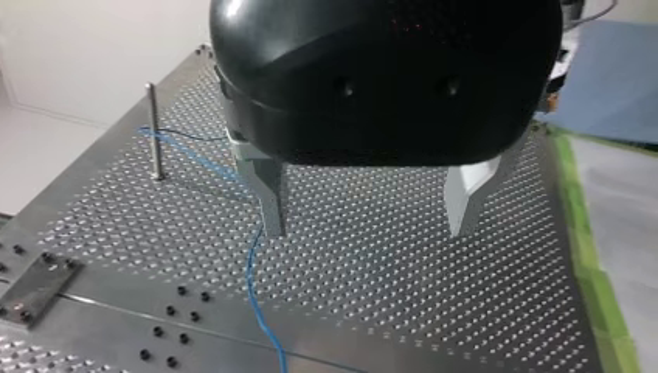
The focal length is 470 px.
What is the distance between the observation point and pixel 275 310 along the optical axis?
1.900 ft

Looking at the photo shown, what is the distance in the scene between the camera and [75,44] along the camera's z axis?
66.71 inches

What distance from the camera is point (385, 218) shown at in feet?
2.429

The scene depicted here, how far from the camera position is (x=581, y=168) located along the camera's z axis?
952 mm

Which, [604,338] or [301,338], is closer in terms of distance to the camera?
[301,338]

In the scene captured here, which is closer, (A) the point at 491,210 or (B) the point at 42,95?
(A) the point at 491,210

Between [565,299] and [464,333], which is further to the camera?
[565,299]

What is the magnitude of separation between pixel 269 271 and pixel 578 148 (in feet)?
2.468

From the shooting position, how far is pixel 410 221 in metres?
0.745

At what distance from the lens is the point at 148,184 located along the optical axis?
2.346ft

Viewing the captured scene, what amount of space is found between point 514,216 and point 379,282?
0.297 meters

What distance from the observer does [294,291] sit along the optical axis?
1.987 feet

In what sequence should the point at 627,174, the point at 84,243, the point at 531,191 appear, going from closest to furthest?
the point at 84,243
the point at 531,191
the point at 627,174

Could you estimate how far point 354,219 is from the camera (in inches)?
28.62

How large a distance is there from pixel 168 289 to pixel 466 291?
0.392m

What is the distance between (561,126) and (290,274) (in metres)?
0.788

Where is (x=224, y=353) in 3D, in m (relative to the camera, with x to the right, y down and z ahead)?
(-0.122, 0.169, 0.525)

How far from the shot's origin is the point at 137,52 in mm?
1667

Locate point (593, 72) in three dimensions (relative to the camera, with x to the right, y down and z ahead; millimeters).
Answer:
(624, -310, 1140)

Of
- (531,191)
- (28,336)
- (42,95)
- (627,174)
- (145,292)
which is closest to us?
(28,336)

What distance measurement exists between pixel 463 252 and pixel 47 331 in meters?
0.545

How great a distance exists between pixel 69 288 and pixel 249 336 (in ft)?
0.721

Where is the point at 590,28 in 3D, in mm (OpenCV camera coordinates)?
(628, -422, 1159)
